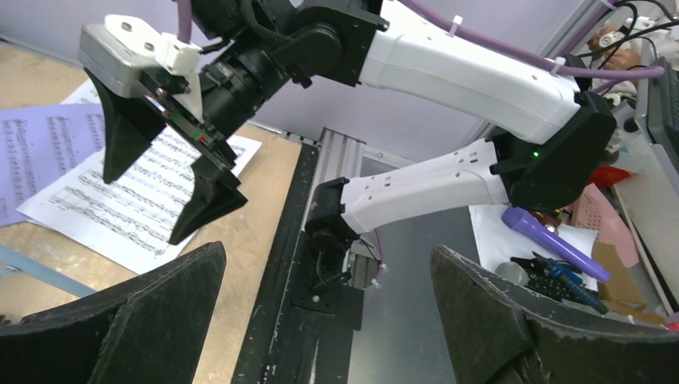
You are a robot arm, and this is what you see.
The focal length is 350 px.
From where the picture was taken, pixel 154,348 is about 9.2 centimetres away.
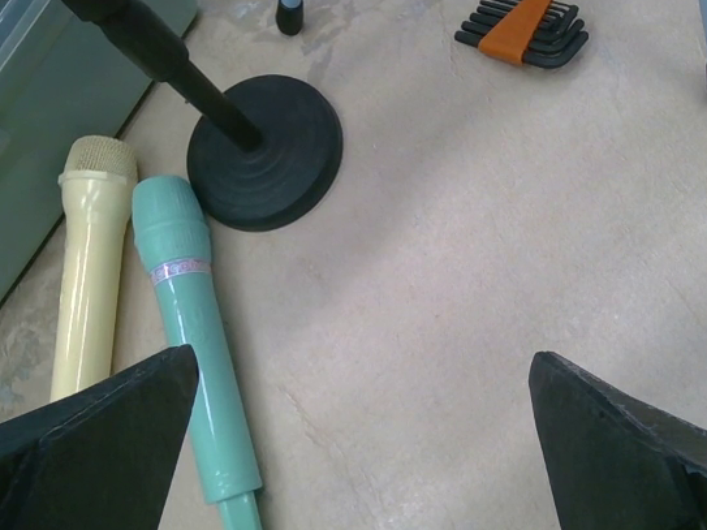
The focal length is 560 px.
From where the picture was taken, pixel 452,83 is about 35.9 centimetres away.
